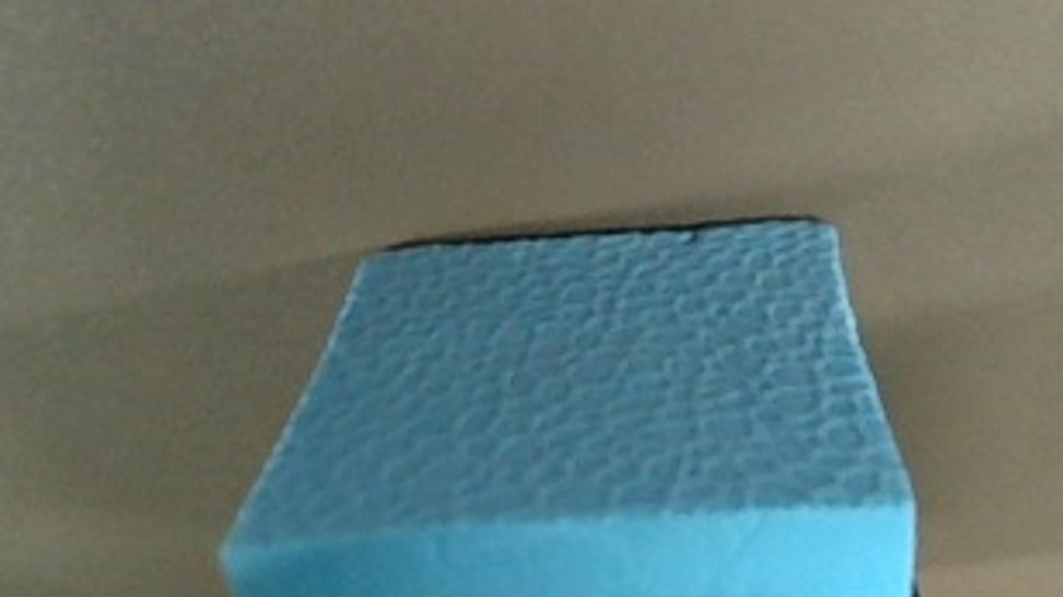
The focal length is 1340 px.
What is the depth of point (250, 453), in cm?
18.4
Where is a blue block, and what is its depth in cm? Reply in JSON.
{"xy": [574, 540], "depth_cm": 11.9}
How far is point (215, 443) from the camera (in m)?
0.182
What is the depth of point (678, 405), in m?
0.135
